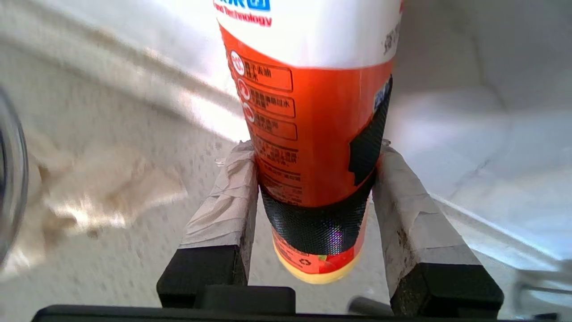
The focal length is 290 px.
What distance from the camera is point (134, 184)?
0.200m

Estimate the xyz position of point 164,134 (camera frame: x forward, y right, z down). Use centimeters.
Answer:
(22.0, -9.4, -2.2)

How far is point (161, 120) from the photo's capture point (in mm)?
222

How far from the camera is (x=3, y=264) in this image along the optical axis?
0.168 m

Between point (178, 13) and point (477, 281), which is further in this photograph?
point (178, 13)

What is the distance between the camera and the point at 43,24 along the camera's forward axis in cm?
18.3

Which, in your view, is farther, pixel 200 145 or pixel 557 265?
pixel 557 265

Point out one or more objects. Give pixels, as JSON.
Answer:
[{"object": "detergent bottle", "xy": [312, 111]}]

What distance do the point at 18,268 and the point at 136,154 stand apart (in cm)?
9.3

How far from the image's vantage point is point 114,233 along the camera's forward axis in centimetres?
19.4

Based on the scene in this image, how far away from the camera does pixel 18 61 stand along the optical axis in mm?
198

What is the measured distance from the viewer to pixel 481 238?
1.039ft

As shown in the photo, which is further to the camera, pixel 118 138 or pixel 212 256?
pixel 118 138

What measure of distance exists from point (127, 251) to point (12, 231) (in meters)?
0.064

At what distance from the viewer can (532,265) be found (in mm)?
345

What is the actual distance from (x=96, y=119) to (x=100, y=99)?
1.6cm

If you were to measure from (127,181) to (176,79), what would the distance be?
7.8cm

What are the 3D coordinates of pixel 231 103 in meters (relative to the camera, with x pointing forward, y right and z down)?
(0.219, -0.042, -0.045)
